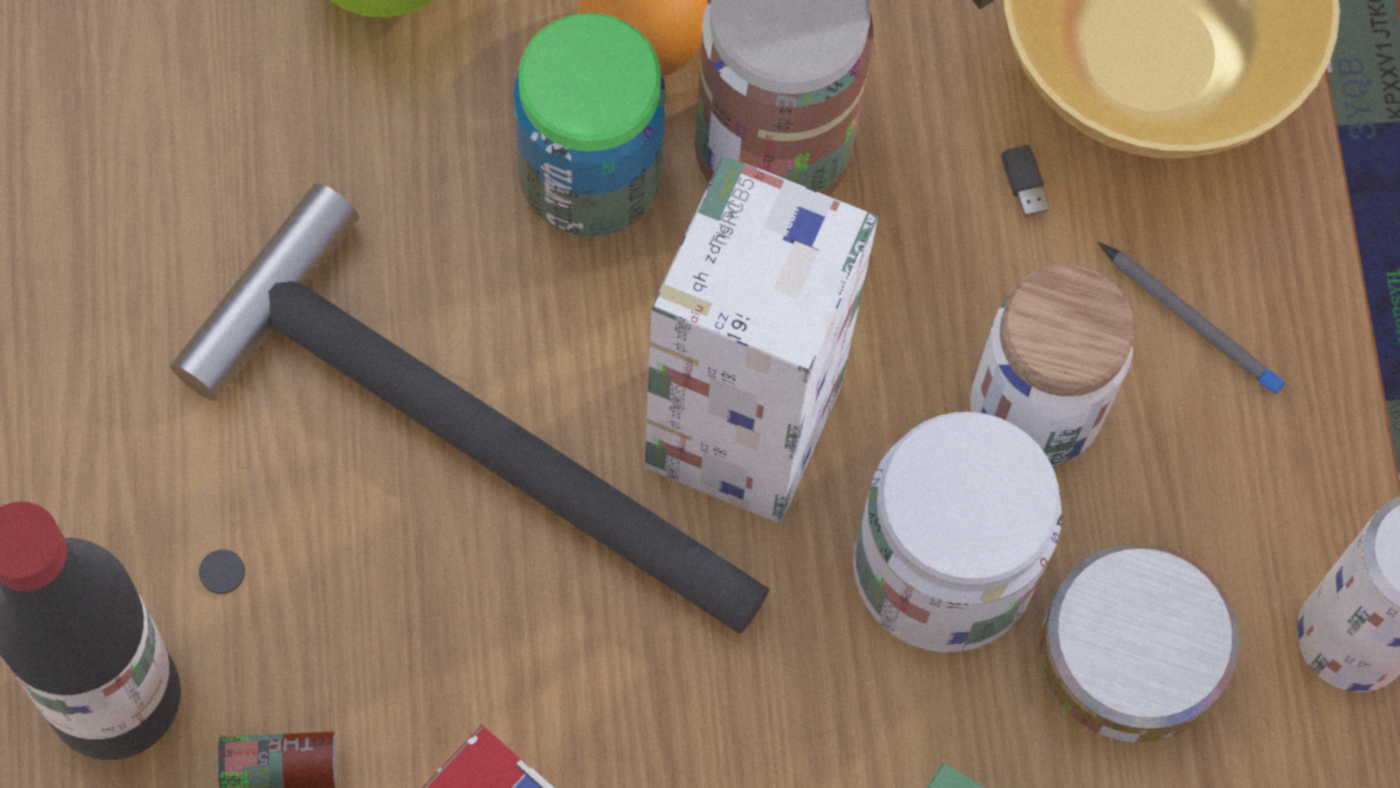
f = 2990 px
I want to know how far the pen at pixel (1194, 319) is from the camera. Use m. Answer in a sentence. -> The camera is separated from the pen at pixel (1194, 319) by 1.4 m.
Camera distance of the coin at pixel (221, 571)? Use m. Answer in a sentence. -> From the lens, the coin at pixel (221, 571) is about 1.4 m away.
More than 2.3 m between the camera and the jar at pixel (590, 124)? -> Nope.
